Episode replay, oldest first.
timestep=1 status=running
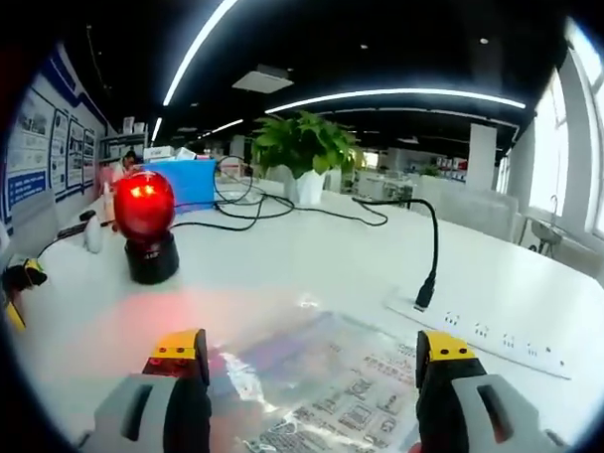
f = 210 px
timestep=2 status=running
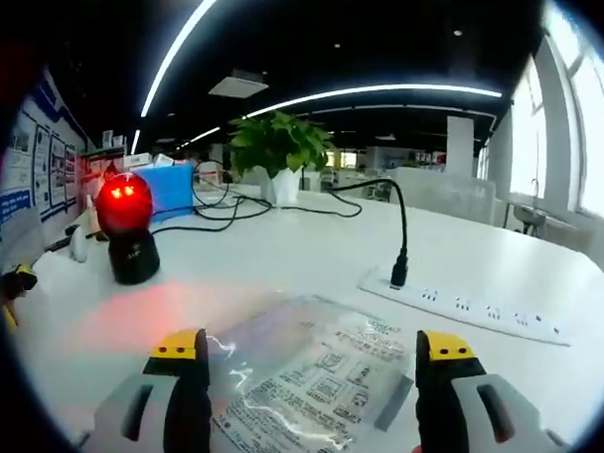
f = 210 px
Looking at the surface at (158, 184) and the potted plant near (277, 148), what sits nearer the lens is the surface at (158, 184).
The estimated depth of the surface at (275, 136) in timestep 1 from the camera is 591 millimeters.
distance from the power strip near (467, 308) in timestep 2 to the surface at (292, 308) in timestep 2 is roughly 187 millimeters
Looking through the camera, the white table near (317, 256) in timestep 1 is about 329 millimeters away.
